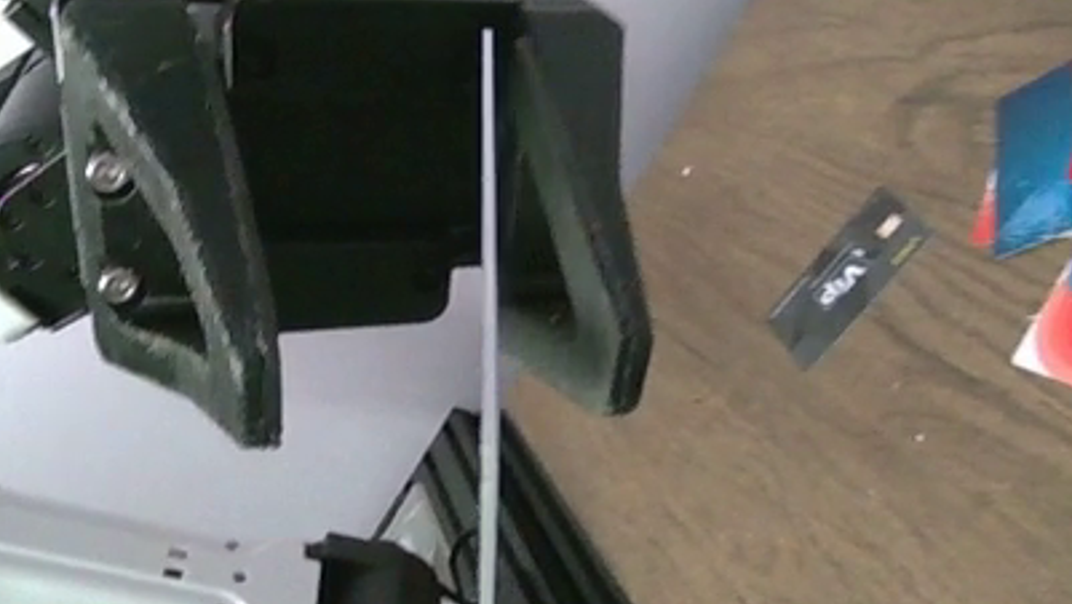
Q: How far does the black VIP card @ (x=883, y=233) extend at its longest (cm)?
A: 8.4
Q: Can you tell how far the black VIP card @ (x=883, y=233) is from the camera (cm)?
A: 48.7
